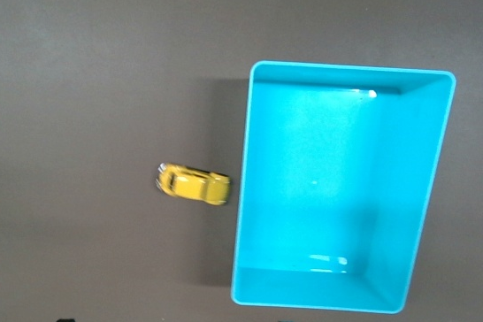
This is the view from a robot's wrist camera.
(1) Which is smaller in real life, the rectangular turquoise plastic bin at (344, 139) or the yellow beetle car?
Solution: The yellow beetle car.
(2) In the photo, does the rectangular turquoise plastic bin at (344, 139) lie right or left of the yellow beetle car?
Solution: Right.
